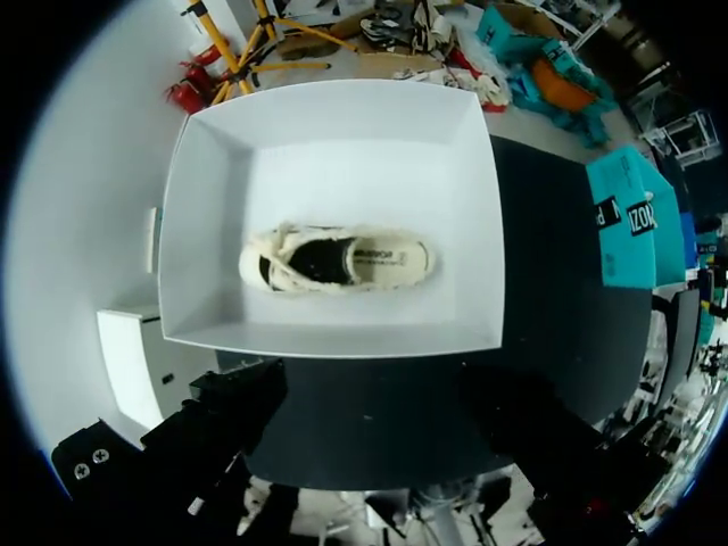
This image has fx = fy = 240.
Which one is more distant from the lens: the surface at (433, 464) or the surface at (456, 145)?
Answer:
The surface at (433, 464)
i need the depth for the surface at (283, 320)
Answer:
0.342m
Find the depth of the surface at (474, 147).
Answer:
0.240m
